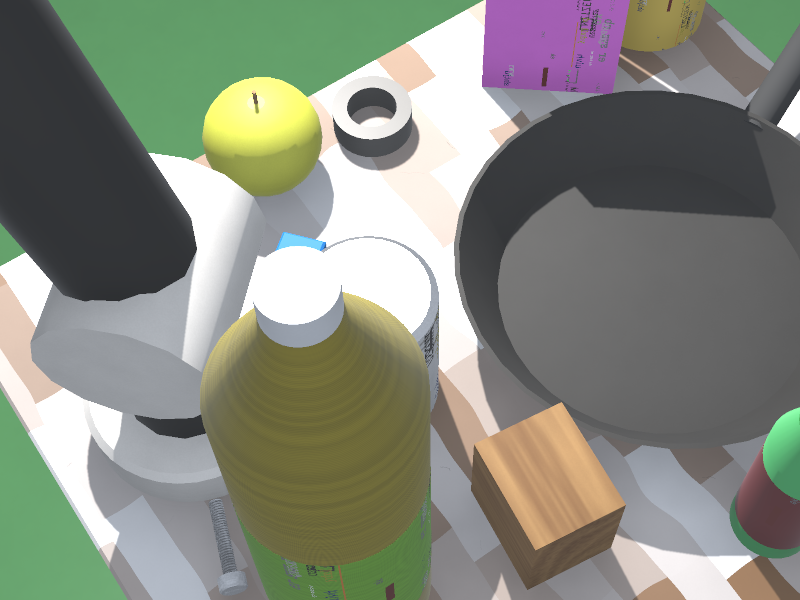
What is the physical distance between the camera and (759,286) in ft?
2.541

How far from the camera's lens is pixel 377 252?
0.668 m

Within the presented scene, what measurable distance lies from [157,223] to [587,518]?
25.6cm

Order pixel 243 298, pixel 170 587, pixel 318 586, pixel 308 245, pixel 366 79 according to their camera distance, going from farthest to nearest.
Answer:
pixel 366 79, pixel 308 245, pixel 170 587, pixel 243 298, pixel 318 586

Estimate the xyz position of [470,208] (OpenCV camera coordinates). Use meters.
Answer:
(0.041, -0.054, 0.761)

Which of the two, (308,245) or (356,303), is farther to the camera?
(308,245)

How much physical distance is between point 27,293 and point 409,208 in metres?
0.240

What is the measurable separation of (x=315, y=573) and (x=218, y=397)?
0.113 meters

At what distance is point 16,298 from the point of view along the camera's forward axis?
2.582 feet

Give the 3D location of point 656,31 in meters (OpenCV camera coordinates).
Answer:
(0.168, -0.176, 0.848)

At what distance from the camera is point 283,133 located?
76.9 cm

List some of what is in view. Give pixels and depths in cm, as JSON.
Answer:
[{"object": "bolt", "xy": [224, 545], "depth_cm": 69.5}]

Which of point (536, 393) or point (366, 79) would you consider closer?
point (536, 393)

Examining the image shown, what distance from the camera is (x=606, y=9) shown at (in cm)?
78.5

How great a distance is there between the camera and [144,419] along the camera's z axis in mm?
694

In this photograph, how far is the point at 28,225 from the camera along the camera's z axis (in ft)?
1.730

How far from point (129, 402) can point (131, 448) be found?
0.243 ft

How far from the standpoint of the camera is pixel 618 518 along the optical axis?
2.161ft
